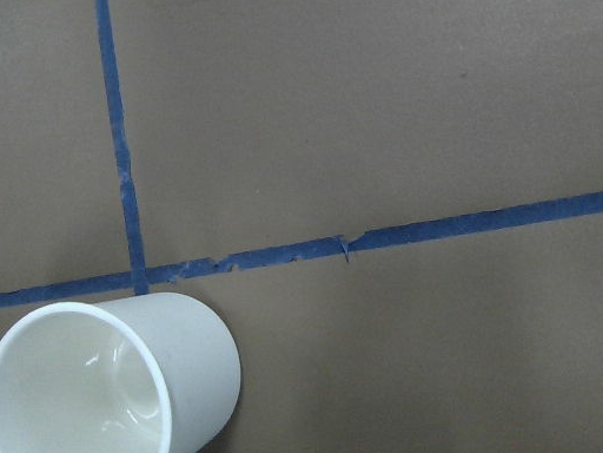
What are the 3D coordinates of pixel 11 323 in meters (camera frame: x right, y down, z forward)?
(-0.184, 0.061, 0.352)

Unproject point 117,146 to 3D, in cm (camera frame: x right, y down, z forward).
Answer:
(-11.1, -4.8, 33.2)

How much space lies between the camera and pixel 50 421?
27.0 centimetres

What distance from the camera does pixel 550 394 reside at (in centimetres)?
26.1

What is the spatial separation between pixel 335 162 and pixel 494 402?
0.146 m

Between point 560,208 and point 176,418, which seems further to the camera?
point 560,208

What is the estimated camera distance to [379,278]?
285 mm

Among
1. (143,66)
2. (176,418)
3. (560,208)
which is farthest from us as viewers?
(143,66)

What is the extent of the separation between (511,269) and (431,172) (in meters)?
0.062

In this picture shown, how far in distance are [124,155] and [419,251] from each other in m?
0.184

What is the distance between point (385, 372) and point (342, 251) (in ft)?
0.217

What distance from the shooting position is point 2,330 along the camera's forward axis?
354 mm

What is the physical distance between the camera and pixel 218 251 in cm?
31.2

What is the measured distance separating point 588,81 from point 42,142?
0.315 m

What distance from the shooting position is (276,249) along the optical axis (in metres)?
0.302

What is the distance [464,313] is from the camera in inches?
10.73

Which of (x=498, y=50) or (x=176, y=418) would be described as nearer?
(x=176, y=418)

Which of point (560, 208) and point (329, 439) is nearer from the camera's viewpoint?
point (560, 208)

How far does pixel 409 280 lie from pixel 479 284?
0.035 m

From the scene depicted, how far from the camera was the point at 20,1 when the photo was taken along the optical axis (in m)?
0.355

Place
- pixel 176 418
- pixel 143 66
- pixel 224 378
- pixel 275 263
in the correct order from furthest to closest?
pixel 143 66
pixel 275 263
pixel 224 378
pixel 176 418

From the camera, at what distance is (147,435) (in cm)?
30.3

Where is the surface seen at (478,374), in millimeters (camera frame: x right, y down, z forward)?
(88, 74, 271)
